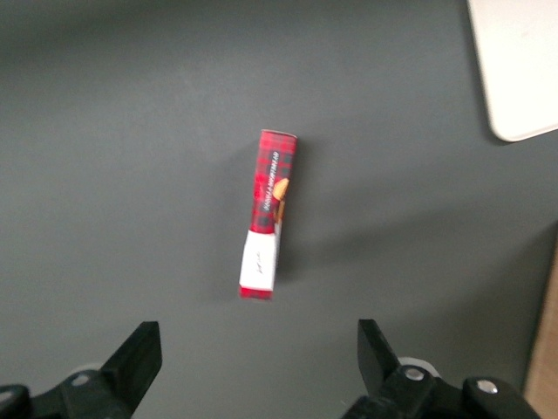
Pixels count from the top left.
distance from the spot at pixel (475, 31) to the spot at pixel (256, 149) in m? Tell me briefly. Best guess: 0.332 m.
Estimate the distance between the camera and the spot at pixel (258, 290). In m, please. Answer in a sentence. Its depth is about 0.429 m.
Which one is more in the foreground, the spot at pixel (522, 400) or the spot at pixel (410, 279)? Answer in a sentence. The spot at pixel (522, 400) is nearer the lens.
